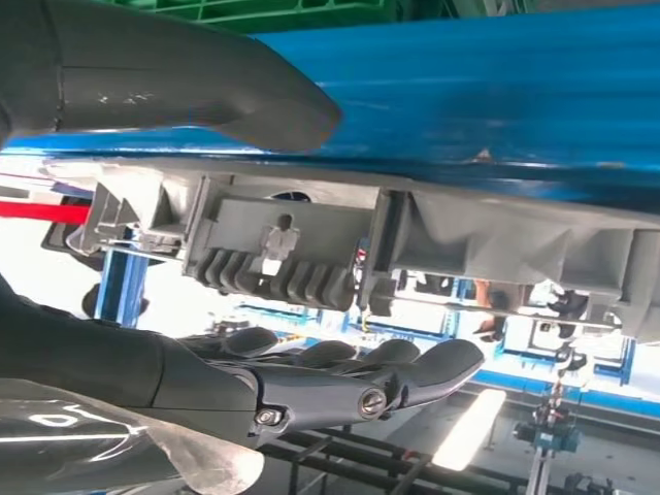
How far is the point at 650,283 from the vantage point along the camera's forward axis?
0.14 m

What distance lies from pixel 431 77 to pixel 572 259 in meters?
0.07

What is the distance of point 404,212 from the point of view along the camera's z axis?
136mm

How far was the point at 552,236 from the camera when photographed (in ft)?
0.46

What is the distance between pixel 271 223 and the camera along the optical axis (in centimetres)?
14.7

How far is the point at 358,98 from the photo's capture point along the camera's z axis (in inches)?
5.14

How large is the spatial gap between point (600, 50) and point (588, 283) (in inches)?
2.69

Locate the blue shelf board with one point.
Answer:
[562,114]

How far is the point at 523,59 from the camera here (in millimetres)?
118

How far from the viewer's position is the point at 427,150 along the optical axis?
4.99 inches

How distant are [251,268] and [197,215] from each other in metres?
0.03

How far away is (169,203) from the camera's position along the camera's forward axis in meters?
0.17

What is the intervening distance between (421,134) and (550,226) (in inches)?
1.96

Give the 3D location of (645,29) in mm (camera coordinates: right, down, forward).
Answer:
(76, -53, 111)

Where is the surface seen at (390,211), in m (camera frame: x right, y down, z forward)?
(0.018, -0.010, 0.136)
